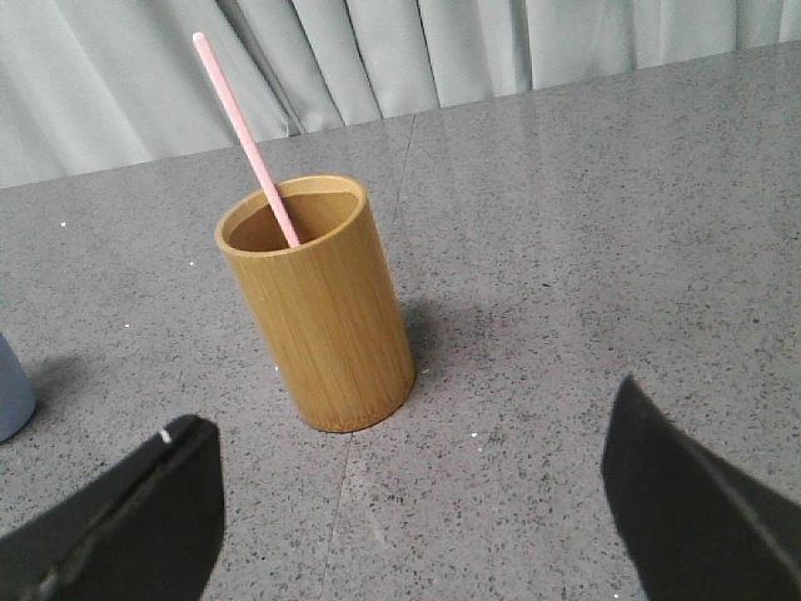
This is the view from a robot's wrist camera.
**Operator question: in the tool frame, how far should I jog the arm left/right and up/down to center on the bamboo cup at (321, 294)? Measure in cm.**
4.2 centimetres to the left / 4.1 centimetres down

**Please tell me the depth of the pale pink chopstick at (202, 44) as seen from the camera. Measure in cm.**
~32.2 centimetres

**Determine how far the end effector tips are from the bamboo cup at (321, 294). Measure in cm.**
~19.8 centimetres

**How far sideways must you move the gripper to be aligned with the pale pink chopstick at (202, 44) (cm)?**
10.6 centimetres to the left

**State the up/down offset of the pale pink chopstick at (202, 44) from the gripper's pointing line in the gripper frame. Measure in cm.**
7.5 centimetres up

